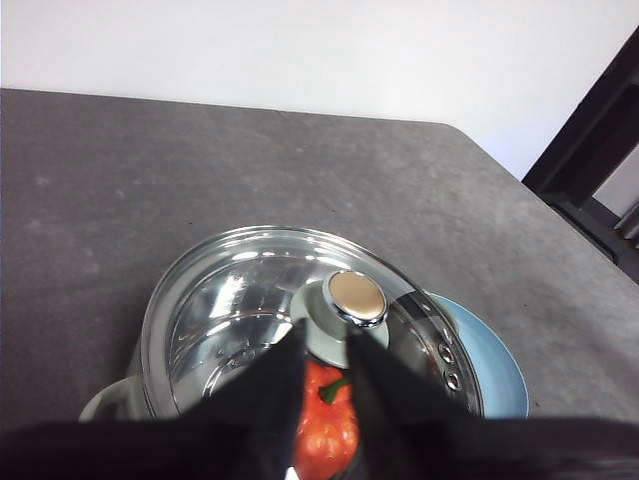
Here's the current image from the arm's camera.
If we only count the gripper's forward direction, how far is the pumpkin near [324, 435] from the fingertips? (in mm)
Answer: Looks like 109 mm.
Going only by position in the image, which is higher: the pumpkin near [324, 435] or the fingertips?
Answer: In the image, the fingertips appear higher than the pumpkin near [324, 435].
